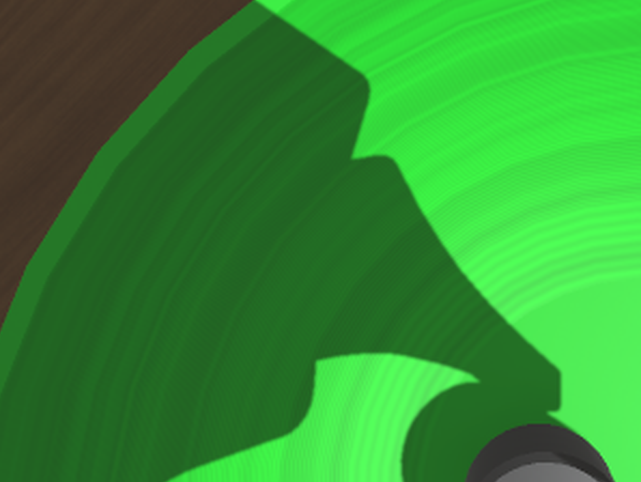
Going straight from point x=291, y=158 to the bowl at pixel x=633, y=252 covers 7 centimetres.
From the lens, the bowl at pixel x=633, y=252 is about 20 centimetres away.
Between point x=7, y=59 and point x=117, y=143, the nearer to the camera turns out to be point x=117, y=143.
